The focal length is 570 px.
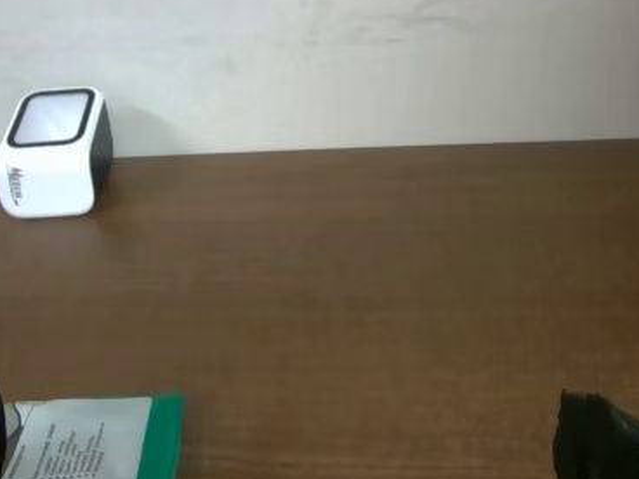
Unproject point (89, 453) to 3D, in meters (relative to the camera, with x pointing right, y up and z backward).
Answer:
(-0.113, -0.105, -0.270)

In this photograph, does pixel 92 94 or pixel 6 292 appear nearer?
pixel 6 292

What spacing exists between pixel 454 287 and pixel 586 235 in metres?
0.134

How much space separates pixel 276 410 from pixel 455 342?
0.396 feet

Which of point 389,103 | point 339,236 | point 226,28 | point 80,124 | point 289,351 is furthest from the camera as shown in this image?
point 389,103

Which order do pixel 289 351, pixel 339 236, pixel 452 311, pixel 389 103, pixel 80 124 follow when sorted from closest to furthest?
1. pixel 289 351
2. pixel 452 311
3. pixel 339 236
4. pixel 80 124
5. pixel 389 103

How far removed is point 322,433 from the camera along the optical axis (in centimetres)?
30.3

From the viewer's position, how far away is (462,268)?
0.428 metres

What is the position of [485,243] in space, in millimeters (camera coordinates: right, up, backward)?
(129, -3, -456)

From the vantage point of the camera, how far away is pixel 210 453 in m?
0.292

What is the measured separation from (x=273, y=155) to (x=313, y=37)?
13.1cm

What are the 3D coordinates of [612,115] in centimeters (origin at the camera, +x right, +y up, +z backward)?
(30.4, 13.0, -61.2)

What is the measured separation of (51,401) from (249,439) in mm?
109

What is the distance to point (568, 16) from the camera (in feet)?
1.818

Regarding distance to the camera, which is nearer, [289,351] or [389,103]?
[289,351]

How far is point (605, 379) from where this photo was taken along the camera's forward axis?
33.5 centimetres

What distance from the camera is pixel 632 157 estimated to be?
1.931ft

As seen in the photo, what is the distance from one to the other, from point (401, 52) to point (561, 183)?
0.198 m

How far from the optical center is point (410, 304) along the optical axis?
1.290ft

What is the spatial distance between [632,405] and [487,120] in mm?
364

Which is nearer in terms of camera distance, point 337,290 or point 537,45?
point 337,290

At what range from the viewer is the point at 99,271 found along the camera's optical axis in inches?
16.95

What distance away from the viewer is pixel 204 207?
20.33 inches
